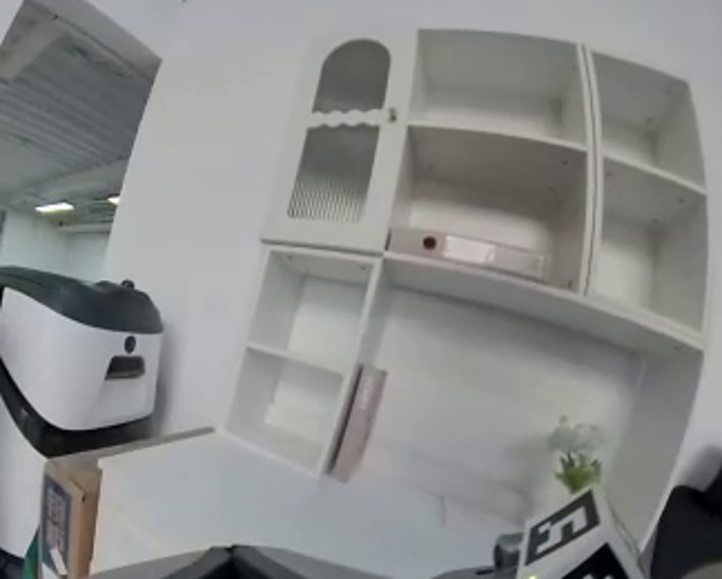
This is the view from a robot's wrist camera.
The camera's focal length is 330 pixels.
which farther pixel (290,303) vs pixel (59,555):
pixel (290,303)
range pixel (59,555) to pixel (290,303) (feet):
3.0
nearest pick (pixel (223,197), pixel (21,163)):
pixel (223,197)
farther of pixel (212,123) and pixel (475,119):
pixel (212,123)
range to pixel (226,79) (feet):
4.5
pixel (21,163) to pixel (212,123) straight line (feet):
13.4
